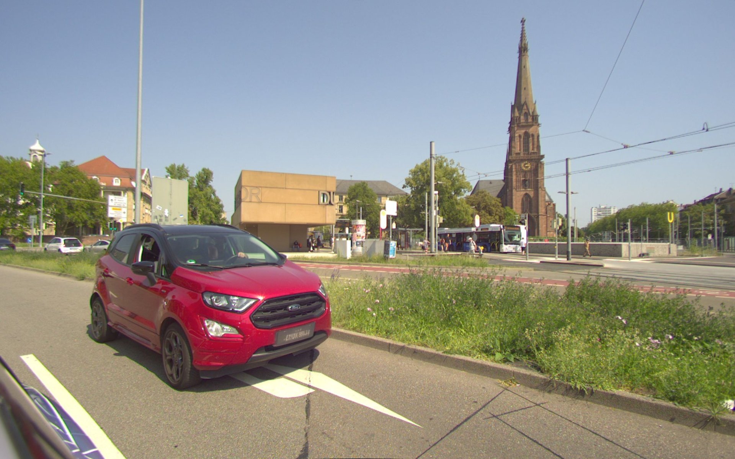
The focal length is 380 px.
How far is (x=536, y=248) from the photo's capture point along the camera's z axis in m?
45.9

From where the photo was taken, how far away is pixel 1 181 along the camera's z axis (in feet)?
259

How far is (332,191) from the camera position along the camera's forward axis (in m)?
38.3

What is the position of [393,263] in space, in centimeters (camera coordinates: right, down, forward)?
(167, 181, 2010)

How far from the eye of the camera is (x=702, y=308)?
16.8 feet

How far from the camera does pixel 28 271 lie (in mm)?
17331

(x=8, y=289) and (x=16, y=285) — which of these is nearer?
(x=8, y=289)

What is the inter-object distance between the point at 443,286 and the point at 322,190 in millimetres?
31329

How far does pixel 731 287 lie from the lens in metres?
12.1

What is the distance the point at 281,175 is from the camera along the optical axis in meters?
36.5

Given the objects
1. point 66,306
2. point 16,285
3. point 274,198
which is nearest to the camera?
point 66,306

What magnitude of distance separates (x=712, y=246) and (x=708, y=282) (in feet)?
135

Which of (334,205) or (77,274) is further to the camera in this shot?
(334,205)

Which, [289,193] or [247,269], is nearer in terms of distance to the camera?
[247,269]

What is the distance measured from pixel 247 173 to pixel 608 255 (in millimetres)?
35761

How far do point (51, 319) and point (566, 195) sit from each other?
94.3 ft

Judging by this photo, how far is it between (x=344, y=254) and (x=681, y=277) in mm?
16383

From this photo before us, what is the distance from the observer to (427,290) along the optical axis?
767cm

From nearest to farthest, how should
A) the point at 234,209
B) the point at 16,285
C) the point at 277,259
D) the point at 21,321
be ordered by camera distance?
1. the point at 277,259
2. the point at 21,321
3. the point at 16,285
4. the point at 234,209

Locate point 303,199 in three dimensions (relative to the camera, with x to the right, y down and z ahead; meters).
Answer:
(-5.66, -2.70, 37.21)

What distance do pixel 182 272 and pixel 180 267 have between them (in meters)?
0.09

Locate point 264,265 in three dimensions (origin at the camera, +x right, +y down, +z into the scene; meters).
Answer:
(-1.11, 0.42, 4.38)

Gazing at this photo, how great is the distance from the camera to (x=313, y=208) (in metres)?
37.5
